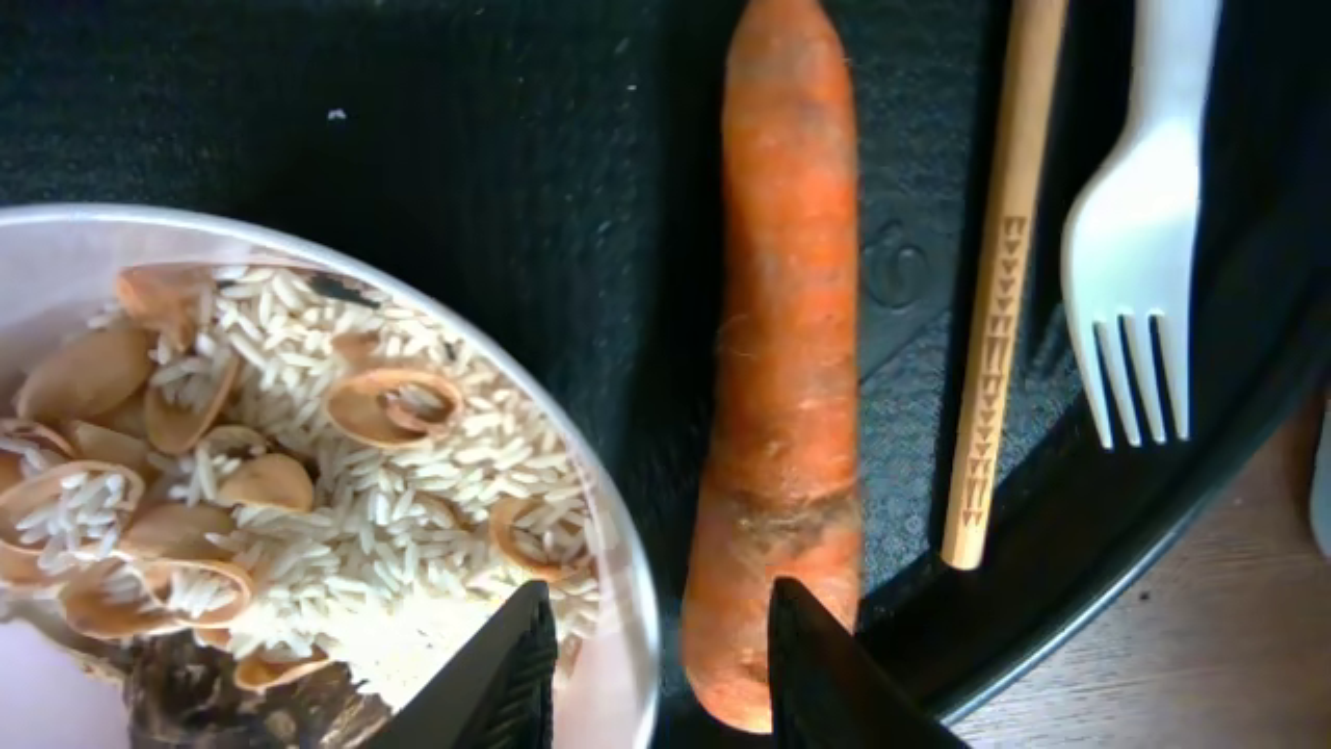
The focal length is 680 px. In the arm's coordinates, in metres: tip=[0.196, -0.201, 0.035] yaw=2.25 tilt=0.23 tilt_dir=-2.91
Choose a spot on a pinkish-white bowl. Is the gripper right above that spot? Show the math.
Pinkish-white bowl: pixel (624, 623)
Spot straight below the gripper: (657, 592)
Gap right in the image ≈ -0.005 m
Gap up in the image ≈ -0.006 m
Image right, in the arm's axes = (cos(yaw), sin(yaw)) = (cos(2.25), sin(2.25)) = (-0.628, 0.778)
Image up, in the arm's axes = (-sin(yaw), cos(yaw)) = (-0.778, -0.628)
Move = gap right * image right + gap up * image up = -0.005 * (-0.628, 0.778) + (-0.006) * (-0.778, -0.628) = (0.008, 0.000) m
Goal = tip + move = (0.196, -0.201) + (0.008, 0.000) = (0.204, -0.201) m
Distance to move = sqrt(0.008^2 + 0.000^2) = 0.008 m
Lined up (within 0.02 m)? 0.008 < 0.02, so yes
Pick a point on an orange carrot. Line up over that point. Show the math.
Orange carrot: pixel (780, 354)
Spot straight below the gripper: (657, 592)
Gap right in the image ≈ 0.020 m
Gap up in the image ≈ 0.033 m
Image right, in the arm's axes = (cos(yaw), sin(yaw)) = (cos(2.25), sin(2.25)) = (-0.628, 0.778)
Image up, in the arm's axes = (-sin(yaw), cos(yaw)) = (-0.778, -0.628)
Move = gap right * image right + gap up * image up = 0.020 * (-0.628, 0.778) + 0.033 * (-0.778, -0.628) = (-0.038, -0.005) m
Goal = tip + move = (0.196, -0.201) + (-0.038, -0.005) = (0.158, -0.206) m
Distance to move = sqrt((-0.038)^2 + (-0.005)^2) = 0.038 m
Lined up already (within 0.02 m)? 0.038 >= 0.02, so no
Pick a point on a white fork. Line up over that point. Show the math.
White fork: pixel (1138, 231)
Spot straight below the gripper: (657, 592)
Gap right in the image ≈ 0.090 m
Gap up in the image ≈ 0.053 m
Image right, in the arm's axes = (cos(yaw), sin(yaw)) = (cos(2.25), sin(2.25)) = (-0.628, 0.778)
Image up, in the arm's axes = (-sin(yaw), cos(yaw)) = (-0.778, -0.628)
Move = gap right * image right + gap up * image up = 0.090 * (-0.628, 0.778) + 0.053 * (-0.778, -0.628) = (-0.098, 0.037) m
Goal = tip + move = (0.196, -0.201) + (-0.098, 0.037) = (0.098, -0.164) m
Distance to move = sqrt((-0.098)^2 + 0.037^2) = 0.105 m
Lined up already (within 0.02 m)? 0.105 >= 0.02, so no
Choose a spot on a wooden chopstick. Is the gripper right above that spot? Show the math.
Wooden chopstick: pixel (1003, 292)
Spot straight below the gripper: (657, 592)
Gap right in the image ≈ 0.067 m
Gap up in the image ≈ 0.041 m
Image right, in the arm's axes = (cos(yaw), sin(yaw)) = (cos(2.25), sin(2.25)) = (-0.628, 0.778)
Image up, in the arm's axes = (-sin(yaw), cos(yaw)) = (-0.778, -0.628)
Move = gap right * image right + gap up * image up = 0.067 * (-0.628, 0.778) + 0.041 * (-0.778, -0.628) = (-0.074, 0.026) m
Goal = tip + move = (0.196, -0.201) + (-0.074, 0.026) = (0.122, -0.175) m
Distance to move = sqrt((-0.074)^2 + 0.026^2) = 0.078 m
Lined up (within 0.02 m)? 0.078 >= 0.02, so no
